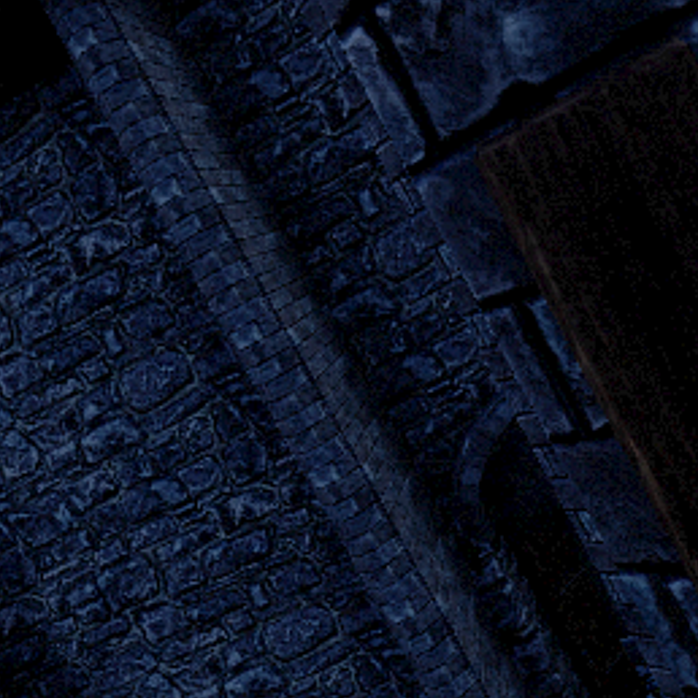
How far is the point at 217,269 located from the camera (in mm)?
7993

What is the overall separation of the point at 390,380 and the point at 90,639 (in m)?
5.24

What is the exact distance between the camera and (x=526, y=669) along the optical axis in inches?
390

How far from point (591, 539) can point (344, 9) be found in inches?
150

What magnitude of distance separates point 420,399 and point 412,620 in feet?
8.16

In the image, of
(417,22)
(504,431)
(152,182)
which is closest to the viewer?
(417,22)

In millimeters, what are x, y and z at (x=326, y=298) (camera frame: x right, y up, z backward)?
(-237, 571, -9744)

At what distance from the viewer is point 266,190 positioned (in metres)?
9.63

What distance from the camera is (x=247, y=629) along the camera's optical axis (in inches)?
426

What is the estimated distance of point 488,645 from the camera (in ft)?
30.6

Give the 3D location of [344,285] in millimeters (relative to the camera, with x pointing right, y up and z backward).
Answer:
(-25, 718, -9662)

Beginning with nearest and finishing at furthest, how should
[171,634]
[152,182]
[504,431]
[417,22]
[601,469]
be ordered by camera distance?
[417,22]
[601,469]
[152,182]
[504,431]
[171,634]

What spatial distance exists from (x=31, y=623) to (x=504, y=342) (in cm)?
1178

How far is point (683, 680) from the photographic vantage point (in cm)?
110

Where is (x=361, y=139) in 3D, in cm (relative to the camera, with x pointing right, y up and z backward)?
(15, 227, -929)

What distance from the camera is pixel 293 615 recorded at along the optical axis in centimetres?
1065

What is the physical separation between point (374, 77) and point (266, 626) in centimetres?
1047

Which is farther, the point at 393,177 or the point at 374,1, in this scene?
the point at 393,177

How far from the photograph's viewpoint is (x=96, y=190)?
33.0ft

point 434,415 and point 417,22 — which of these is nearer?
point 417,22

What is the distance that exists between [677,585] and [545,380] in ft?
0.96

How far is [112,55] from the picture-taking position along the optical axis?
785 centimetres
